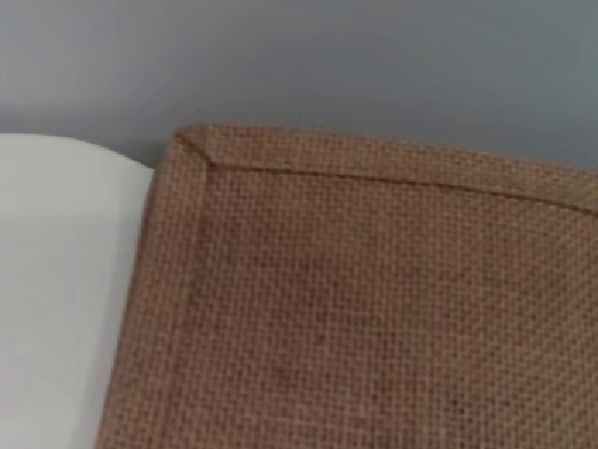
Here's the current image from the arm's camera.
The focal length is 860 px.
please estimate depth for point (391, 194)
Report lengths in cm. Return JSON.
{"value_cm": 25.1}
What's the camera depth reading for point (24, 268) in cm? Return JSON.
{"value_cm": 23.3}
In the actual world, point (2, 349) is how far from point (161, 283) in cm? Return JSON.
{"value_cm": 4.2}
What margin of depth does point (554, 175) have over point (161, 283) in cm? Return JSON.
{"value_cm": 4.0}
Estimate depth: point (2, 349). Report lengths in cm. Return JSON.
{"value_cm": 21.8}
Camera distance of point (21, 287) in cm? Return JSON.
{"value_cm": 23.0}
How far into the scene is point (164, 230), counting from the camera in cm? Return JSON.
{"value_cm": 23.1}
